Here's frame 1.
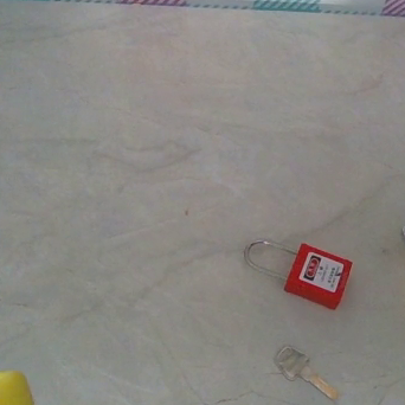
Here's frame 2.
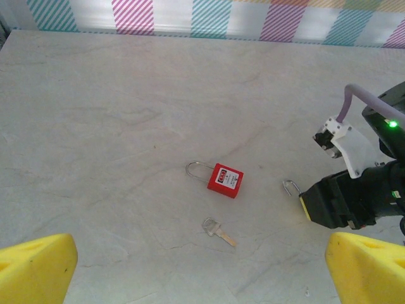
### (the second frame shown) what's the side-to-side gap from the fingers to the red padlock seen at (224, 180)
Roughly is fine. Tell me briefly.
4 centimetres right, roughly.

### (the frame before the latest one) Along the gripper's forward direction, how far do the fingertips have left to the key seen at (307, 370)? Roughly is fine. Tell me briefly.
Around 20 centimetres to go.

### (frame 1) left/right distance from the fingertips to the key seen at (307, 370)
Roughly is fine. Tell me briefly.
3 centimetres right, roughly.

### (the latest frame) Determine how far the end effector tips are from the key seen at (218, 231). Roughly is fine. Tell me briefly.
I estimate 27 centimetres.

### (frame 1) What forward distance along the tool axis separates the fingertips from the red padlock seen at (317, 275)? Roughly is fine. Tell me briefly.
25 centimetres from the fingertips.

